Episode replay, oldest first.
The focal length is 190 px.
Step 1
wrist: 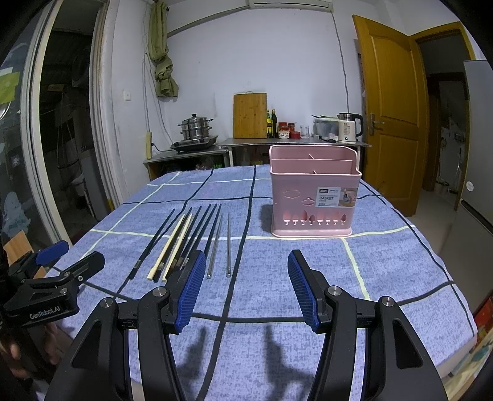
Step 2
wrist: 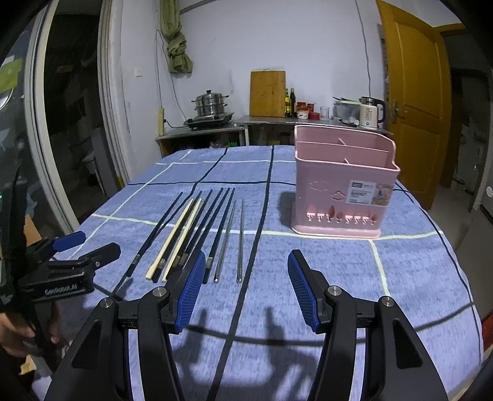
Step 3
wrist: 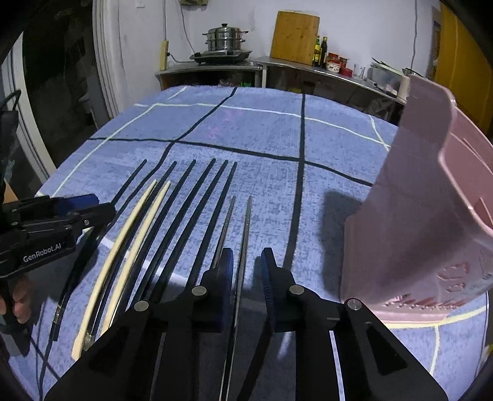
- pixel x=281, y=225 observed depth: 153 millimeters
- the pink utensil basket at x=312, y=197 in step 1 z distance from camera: 276 millimeters
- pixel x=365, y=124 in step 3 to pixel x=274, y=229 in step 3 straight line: 342 millimeters
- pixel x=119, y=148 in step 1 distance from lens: 1109 millimeters
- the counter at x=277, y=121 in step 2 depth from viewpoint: 1181 millimeters
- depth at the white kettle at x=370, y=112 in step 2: 973 millimeters
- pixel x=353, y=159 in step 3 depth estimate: 219 millimeters
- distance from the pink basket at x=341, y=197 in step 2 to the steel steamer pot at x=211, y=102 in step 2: 1403 millimeters
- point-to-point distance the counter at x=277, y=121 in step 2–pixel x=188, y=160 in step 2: 823 millimeters
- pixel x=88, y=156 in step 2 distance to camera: 1902 millimeters
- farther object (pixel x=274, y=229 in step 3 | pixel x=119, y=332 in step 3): Pixel x=274, y=229 in step 3
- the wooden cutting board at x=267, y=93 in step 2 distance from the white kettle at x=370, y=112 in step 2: 863 millimeters
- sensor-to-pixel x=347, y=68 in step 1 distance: 1263 millimeters
